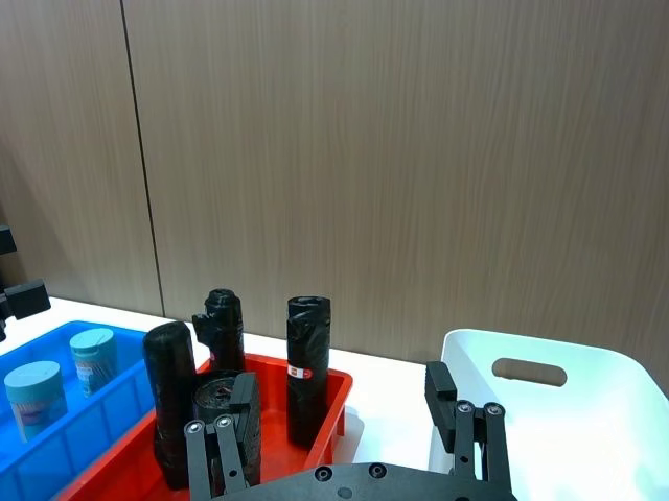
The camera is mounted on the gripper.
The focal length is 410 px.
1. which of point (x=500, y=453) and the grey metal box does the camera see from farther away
I don't see the grey metal box anywhere in the frame.
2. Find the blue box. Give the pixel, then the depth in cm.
(x=99, y=418), 42.8 centimeters
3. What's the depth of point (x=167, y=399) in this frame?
about 36.3 centimeters
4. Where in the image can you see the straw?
I don't see any straw in this image.
